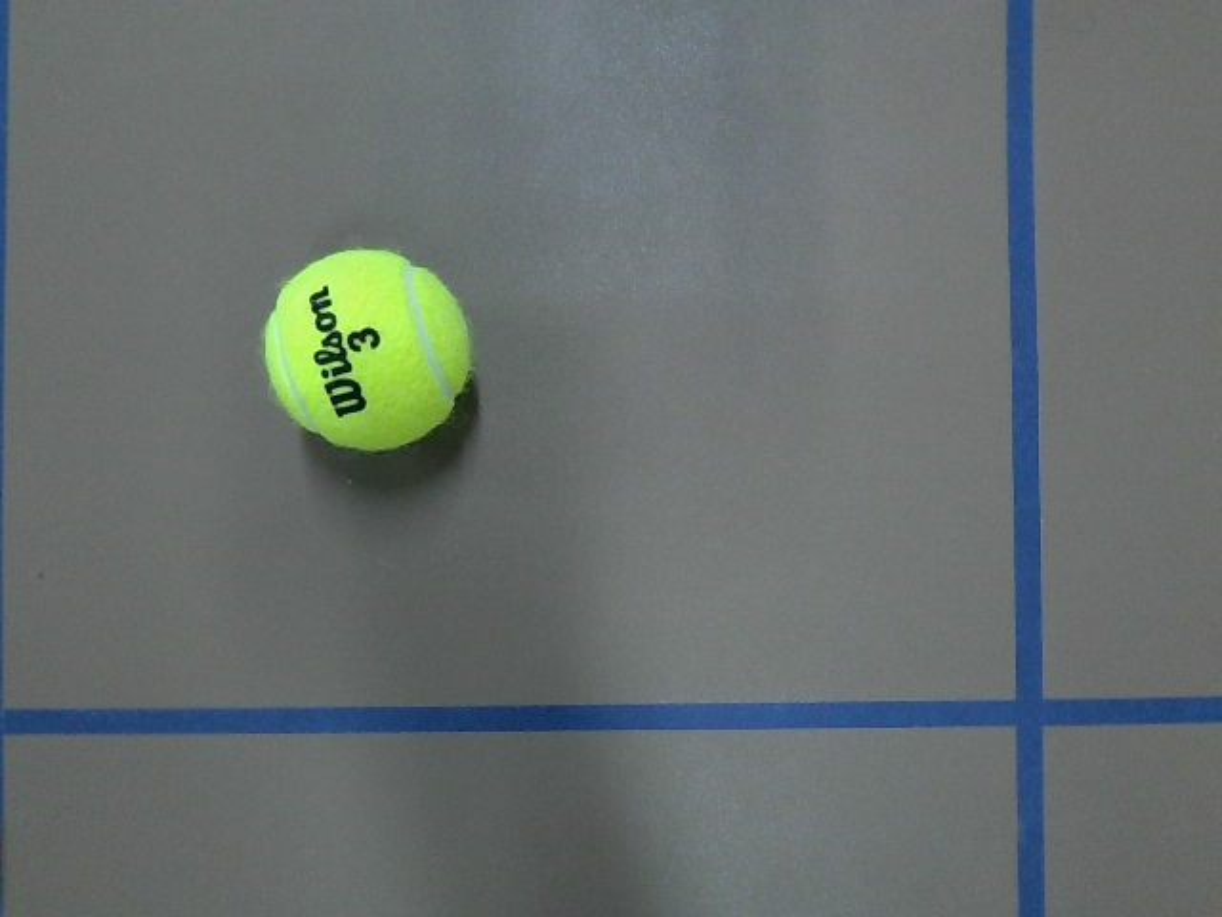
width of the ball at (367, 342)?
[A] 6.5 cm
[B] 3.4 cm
[A] 6.5 cm
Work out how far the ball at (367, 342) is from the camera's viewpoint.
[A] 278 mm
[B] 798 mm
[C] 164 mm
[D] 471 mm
[A] 278 mm
